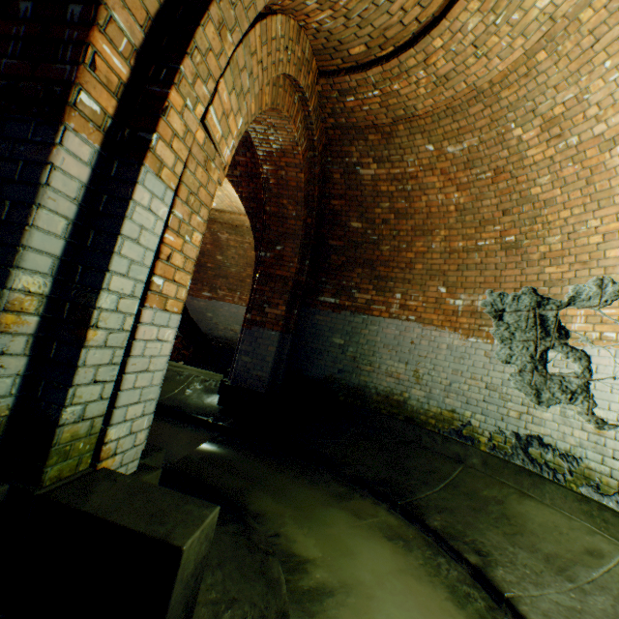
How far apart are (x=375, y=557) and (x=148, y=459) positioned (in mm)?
2006

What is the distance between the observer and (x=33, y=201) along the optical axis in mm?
1312

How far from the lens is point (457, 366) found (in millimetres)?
4801

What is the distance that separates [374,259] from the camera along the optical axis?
578 centimetres

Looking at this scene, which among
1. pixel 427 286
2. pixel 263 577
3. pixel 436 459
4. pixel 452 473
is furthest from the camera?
pixel 427 286

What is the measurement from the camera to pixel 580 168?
3.46m

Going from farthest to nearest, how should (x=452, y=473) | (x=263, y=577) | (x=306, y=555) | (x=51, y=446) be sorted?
(x=452, y=473), (x=306, y=555), (x=263, y=577), (x=51, y=446)

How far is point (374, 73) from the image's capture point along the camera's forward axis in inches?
139

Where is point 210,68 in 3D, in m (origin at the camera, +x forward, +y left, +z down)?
(1.76, 0.56, -1.38)

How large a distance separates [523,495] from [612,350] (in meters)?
1.89

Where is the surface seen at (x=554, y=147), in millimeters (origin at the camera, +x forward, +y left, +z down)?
(3539, -2804, -1852)

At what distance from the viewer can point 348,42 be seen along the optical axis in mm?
3258

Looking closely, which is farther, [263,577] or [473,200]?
[473,200]

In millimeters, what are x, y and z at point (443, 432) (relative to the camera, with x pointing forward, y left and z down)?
(4734, -2049, 1886)

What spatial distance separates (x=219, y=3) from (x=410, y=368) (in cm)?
498

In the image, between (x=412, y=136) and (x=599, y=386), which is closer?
(x=599, y=386)

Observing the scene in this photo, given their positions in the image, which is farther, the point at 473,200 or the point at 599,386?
the point at 473,200

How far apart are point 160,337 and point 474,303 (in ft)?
14.9

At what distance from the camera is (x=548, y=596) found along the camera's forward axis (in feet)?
7.77

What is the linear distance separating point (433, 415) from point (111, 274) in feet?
15.9

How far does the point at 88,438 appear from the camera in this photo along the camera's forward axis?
1.58 meters

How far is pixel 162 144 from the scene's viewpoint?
160 centimetres

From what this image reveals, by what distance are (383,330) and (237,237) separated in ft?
23.2
